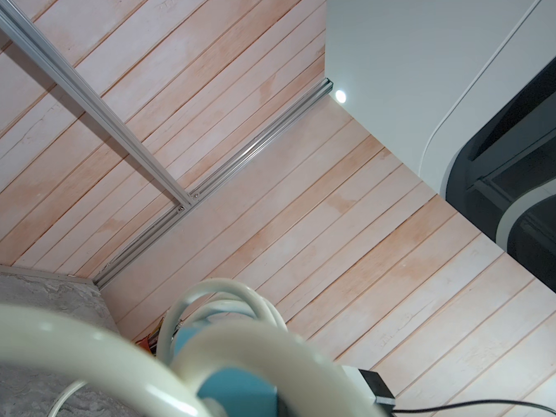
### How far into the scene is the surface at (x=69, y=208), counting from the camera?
55.7 centimetres

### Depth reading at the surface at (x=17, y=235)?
49.6 centimetres

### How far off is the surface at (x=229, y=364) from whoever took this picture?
6.3 centimetres

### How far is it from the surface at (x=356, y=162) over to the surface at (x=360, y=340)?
46.8 centimetres

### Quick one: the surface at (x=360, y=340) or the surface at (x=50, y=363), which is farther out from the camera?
the surface at (x=360, y=340)

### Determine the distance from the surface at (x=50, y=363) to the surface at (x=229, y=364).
3.7 centimetres

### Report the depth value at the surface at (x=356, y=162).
88.7 centimetres

